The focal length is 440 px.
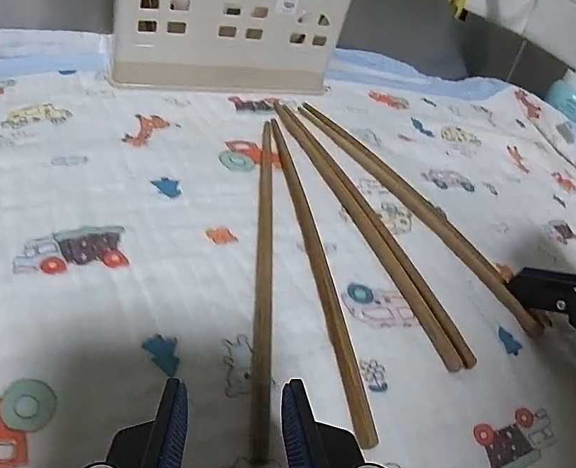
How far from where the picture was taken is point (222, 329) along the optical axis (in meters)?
0.175

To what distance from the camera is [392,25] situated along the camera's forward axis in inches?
20.04

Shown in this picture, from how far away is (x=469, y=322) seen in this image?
0.721ft

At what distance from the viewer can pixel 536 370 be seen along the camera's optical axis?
0.207 meters

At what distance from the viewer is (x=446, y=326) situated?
208mm

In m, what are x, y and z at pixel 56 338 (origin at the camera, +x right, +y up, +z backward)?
(-0.089, -0.040, -0.148)

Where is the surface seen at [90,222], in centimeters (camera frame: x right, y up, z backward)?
(-9.6, 0.7, -19.8)

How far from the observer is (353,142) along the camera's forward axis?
317mm

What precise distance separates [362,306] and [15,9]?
1.266ft

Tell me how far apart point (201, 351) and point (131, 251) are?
6.1 centimetres

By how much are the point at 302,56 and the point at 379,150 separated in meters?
0.107

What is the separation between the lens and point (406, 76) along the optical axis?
54.1 cm

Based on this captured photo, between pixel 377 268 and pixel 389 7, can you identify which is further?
pixel 389 7

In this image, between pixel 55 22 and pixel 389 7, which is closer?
pixel 55 22

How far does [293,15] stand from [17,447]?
0.341 m

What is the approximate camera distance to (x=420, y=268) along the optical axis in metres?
0.240

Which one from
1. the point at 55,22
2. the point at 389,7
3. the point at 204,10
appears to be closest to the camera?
the point at 204,10

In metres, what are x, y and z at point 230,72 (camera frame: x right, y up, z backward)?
(-0.044, 0.134, -0.339)

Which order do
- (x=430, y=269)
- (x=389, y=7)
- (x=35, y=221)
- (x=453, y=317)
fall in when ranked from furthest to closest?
(x=389, y=7) → (x=430, y=269) → (x=453, y=317) → (x=35, y=221)

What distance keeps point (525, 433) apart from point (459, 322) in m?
0.069

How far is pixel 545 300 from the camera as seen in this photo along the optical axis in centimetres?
21.9

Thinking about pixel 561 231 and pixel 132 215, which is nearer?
pixel 132 215

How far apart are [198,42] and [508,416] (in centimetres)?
32.1
